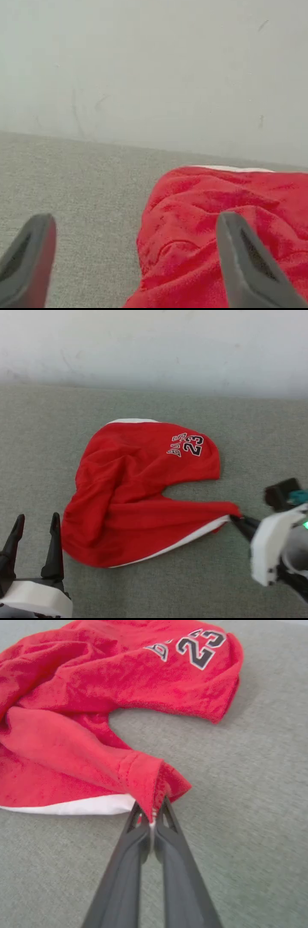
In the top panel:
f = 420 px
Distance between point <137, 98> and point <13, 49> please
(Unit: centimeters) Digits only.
17.8

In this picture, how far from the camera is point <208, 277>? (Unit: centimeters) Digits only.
22.1

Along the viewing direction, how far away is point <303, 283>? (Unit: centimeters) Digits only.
25.0

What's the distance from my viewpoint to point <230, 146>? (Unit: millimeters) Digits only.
606

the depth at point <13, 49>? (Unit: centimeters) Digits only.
55.4

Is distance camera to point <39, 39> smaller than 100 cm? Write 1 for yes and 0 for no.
1

